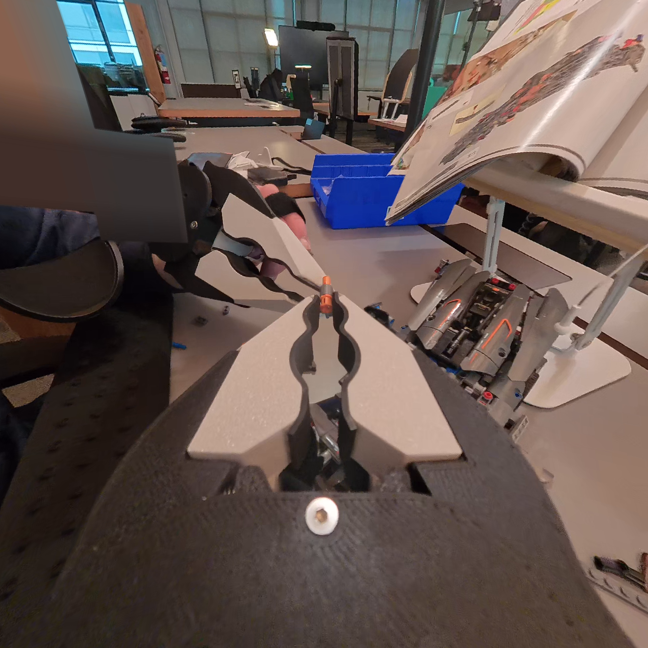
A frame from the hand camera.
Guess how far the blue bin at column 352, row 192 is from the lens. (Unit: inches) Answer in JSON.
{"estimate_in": 21.0}

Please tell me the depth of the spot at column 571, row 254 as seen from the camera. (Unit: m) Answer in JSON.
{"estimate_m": 1.687}

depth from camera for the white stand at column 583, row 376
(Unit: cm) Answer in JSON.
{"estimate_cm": 30.1}

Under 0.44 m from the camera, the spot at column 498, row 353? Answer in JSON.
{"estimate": true}

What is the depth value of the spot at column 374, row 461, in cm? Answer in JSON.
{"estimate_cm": 7.0}

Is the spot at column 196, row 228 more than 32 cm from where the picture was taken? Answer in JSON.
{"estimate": false}

